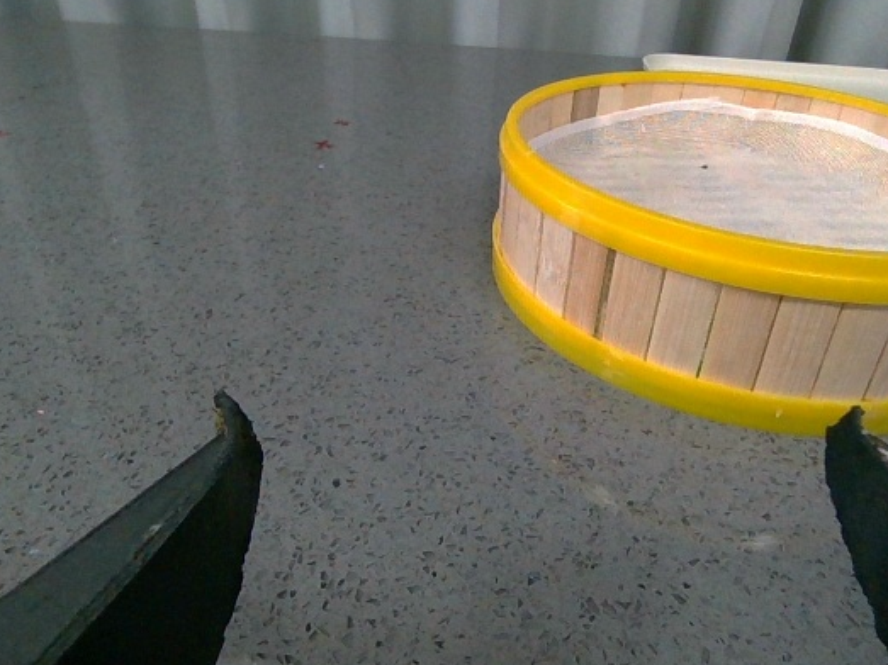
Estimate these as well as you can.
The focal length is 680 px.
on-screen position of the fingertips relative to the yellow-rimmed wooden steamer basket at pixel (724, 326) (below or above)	below
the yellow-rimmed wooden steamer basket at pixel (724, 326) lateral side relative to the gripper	right
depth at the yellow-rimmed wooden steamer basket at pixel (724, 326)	210 mm
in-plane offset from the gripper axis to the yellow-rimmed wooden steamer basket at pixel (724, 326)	right by 67 mm, then down by 44 mm
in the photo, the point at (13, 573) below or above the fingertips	below
